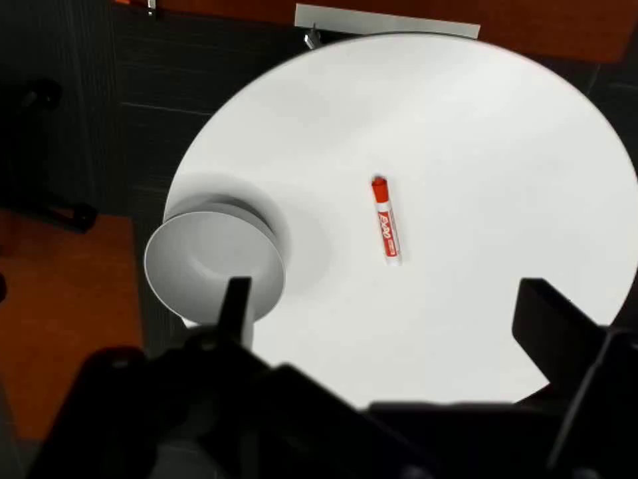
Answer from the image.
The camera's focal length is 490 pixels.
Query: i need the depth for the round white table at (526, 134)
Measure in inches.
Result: The camera is 21.5 inches from the round white table at (526, 134).
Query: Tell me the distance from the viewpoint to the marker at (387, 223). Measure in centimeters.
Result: Roughly 59.8 centimeters from the viewpoint.
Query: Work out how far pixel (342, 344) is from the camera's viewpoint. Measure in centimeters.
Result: The depth is 71.4 centimeters.
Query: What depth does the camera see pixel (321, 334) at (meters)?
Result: Approximately 0.706 meters.
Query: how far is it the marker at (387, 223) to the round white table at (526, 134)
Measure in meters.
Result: About 0.179 meters apart.
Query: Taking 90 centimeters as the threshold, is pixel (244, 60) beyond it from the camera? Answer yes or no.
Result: yes
